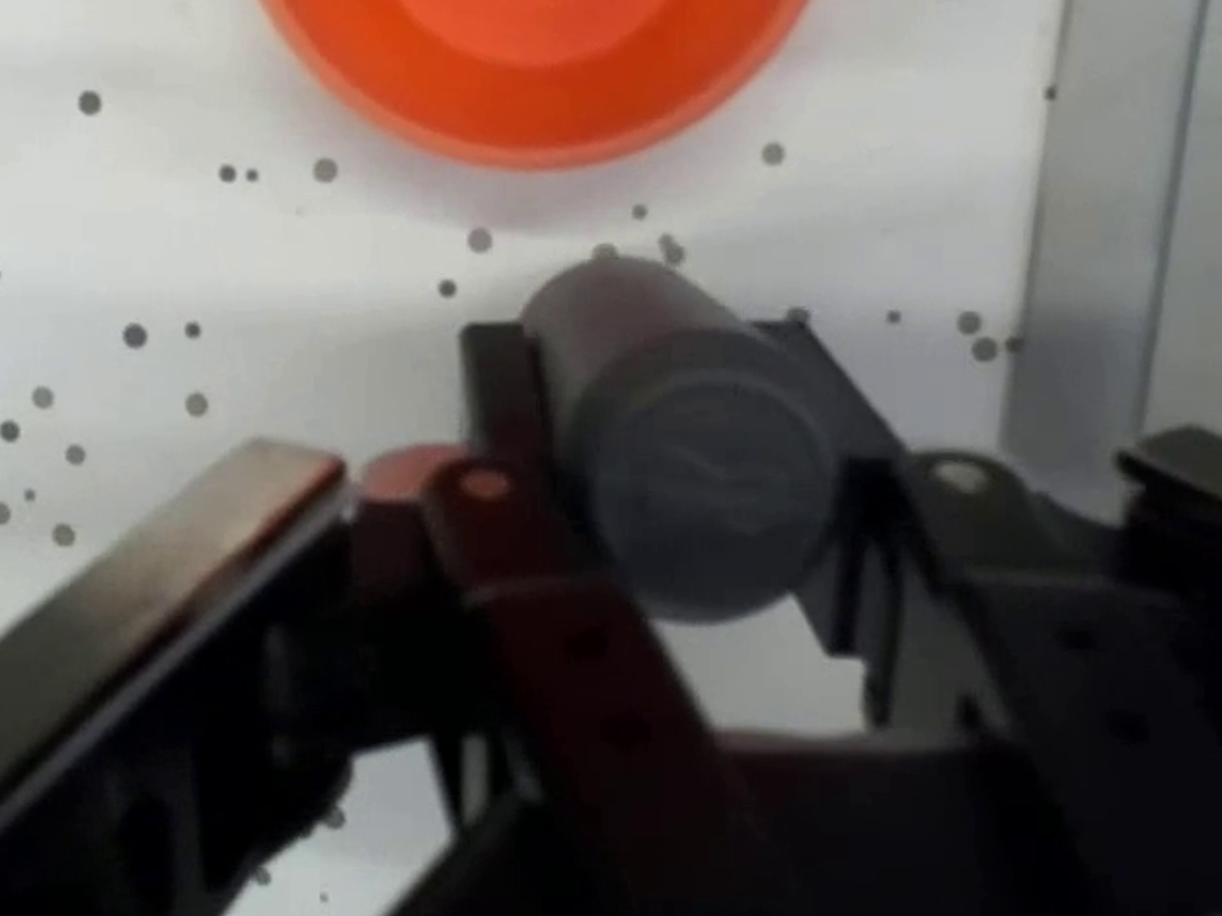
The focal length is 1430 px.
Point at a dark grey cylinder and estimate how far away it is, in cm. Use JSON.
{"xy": [694, 451], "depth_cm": 13.3}
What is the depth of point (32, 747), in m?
0.09
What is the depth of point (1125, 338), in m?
0.17
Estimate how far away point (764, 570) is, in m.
0.13
